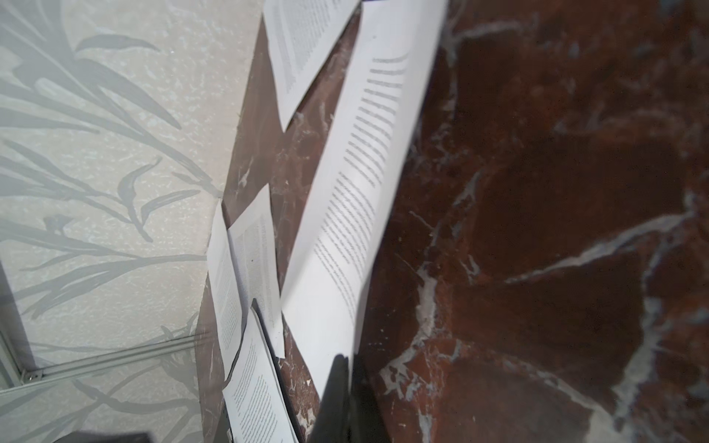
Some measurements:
Not the pixel distance, the real one: how far is the spot at pixel (302, 317) from the spot at pixel (631, 208)?
=> 25 cm
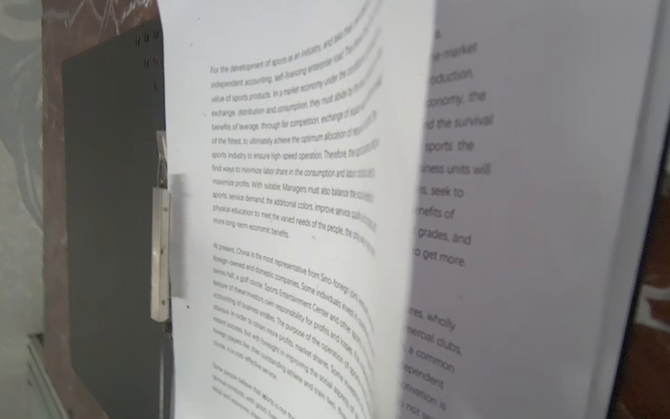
Not the pixel distance, the real one: how far is the spot at pixel (342, 292) from the spot at pixel (232, 345)?
=> 8 cm
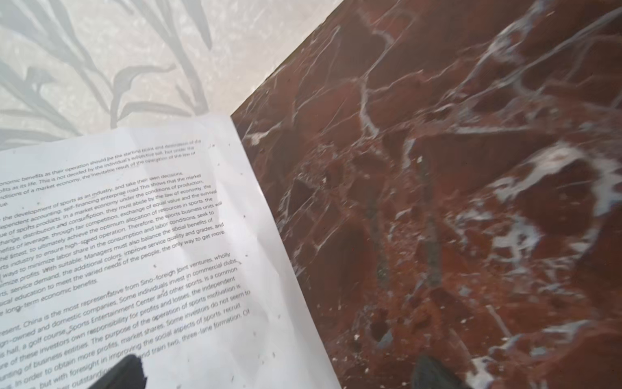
Not the pixel distance, the real one: how far is the spot at pixel (572, 220) from the spot at pixel (440, 30)?
=> 20 cm
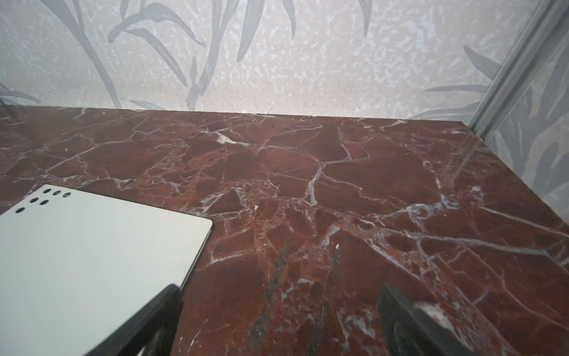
Not the pixel distance, the real one: how far is the spot at pixel (81, 330) from the spot at pixel (474, 54)?
=> 60 cm
